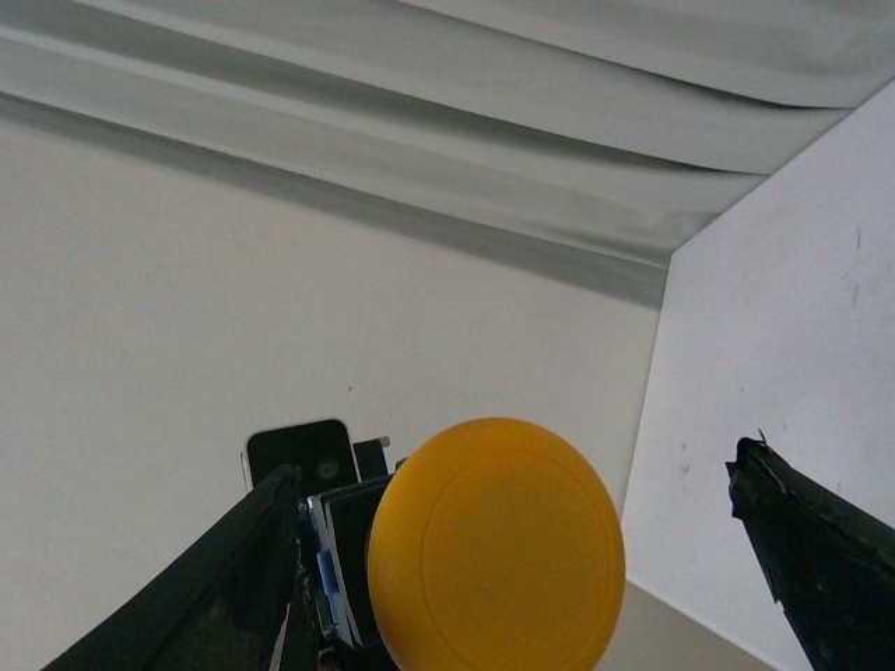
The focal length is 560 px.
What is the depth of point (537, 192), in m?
0.686
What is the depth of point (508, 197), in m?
0.715
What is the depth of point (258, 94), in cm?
58.9
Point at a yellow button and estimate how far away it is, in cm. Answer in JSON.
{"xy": [495, 559], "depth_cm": 7.5}
